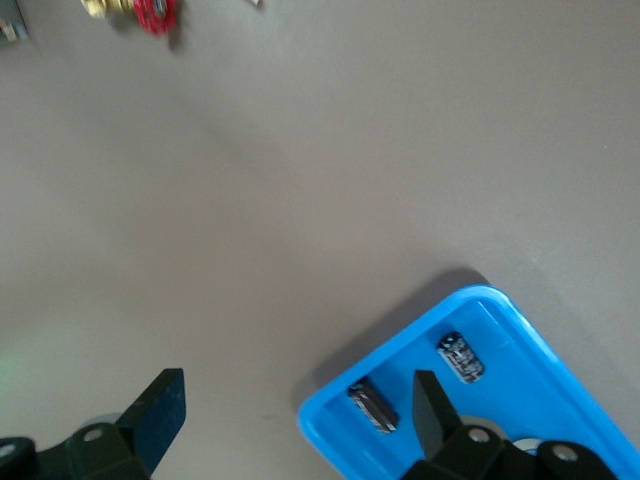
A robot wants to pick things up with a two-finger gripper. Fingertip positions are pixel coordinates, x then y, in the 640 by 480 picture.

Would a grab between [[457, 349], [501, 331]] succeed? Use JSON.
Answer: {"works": false, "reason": "finger_hits_object"}

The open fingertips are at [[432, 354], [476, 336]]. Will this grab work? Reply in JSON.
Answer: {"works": true}

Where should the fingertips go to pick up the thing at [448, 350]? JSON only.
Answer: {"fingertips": [[438, 363], [479, 339]]}

